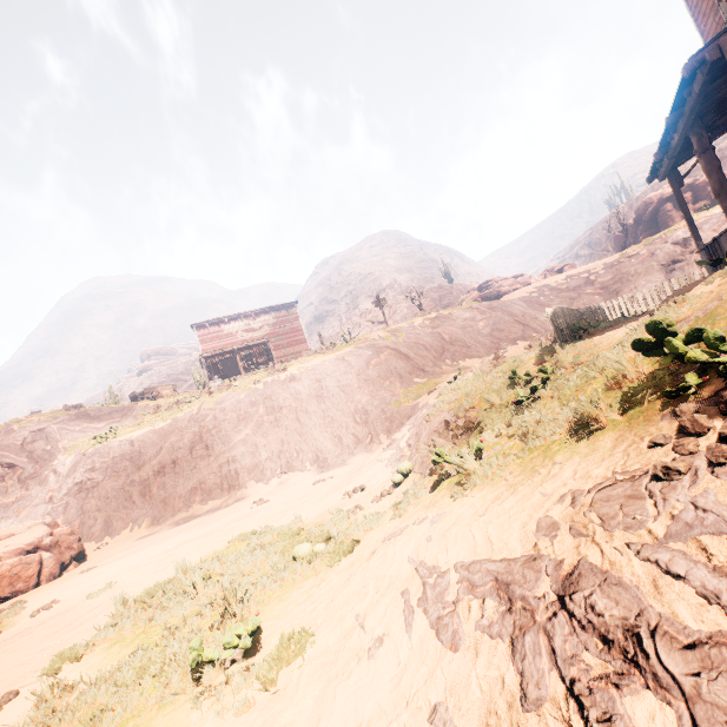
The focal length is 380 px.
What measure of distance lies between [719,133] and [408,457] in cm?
1270

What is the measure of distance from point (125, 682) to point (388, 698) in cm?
327

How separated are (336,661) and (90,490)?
19.8 metres

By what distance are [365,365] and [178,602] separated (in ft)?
54.2

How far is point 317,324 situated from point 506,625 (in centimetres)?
6915

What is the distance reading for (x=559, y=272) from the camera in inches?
1625

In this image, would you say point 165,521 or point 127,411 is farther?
point 127,411

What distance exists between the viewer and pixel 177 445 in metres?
18.8

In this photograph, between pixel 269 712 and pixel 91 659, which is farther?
pixel 91 659

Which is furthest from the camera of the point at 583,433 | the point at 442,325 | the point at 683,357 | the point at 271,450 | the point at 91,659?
the point at 442,325

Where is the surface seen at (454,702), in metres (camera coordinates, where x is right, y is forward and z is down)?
(0.58, 2.38, 2.16)

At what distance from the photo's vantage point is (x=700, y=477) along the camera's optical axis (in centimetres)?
230

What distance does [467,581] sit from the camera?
293 cm

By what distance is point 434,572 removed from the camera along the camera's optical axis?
3340 mm

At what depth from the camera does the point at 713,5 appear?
9.68 metres

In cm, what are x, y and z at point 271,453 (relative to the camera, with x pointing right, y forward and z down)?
(-438, 1806, 429)

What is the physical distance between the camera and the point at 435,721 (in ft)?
7.84

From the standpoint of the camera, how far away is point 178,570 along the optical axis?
286 inches

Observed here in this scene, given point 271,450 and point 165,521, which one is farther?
point 271,450

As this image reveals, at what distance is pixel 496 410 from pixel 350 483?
5.20 metres

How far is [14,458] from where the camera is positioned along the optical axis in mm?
20742

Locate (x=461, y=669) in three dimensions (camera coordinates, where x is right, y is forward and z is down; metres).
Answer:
(0.66, 2.51, 2.06)

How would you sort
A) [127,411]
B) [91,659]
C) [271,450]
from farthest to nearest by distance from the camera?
[127,411]
[271,450]
[91,659]
